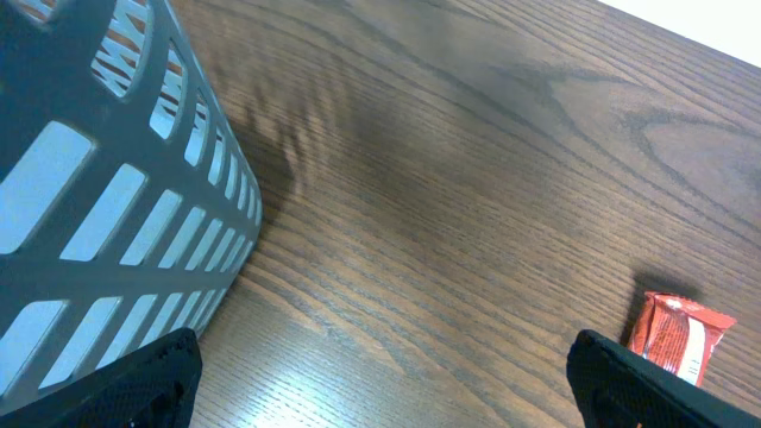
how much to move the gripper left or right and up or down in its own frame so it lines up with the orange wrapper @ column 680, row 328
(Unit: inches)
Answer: right: 7.5 in and down: 3.9 in
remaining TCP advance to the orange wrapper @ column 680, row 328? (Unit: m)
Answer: 0.117 m
